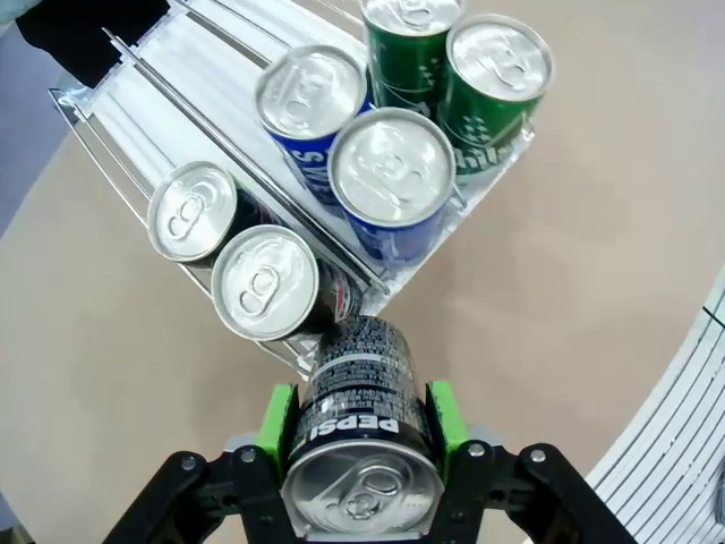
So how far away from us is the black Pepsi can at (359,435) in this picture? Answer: 4.0 inches
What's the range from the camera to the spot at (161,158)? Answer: 12.7 inches
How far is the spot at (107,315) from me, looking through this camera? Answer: 12.4 inches
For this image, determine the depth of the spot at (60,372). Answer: 12.4 inches
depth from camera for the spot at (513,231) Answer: 11.7 inches
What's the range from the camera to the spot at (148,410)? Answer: 12.0 inches
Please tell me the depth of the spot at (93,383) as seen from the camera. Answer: 12.2 inches
